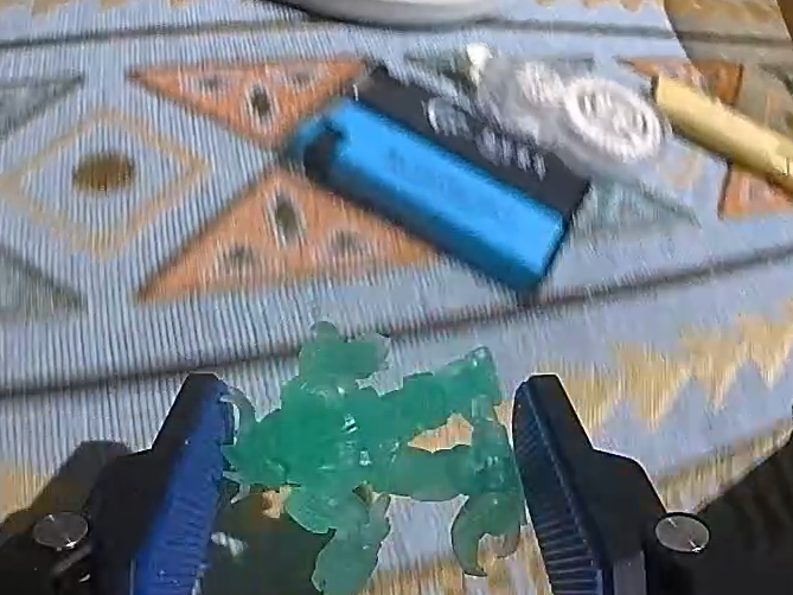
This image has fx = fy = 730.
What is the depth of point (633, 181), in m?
0.25
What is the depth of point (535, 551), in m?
0.15
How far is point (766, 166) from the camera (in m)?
0.26
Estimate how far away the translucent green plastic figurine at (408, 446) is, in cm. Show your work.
Real size ≈ 4.2 cm
Opposite edges: (253, 487), (500, 422)
Size in the image = √((500 - 253)² + (487 - 422)²) = 255 px
Distance = focal length · real size / size in the image = 730 · 4.2 / 255 = 12.0 cm
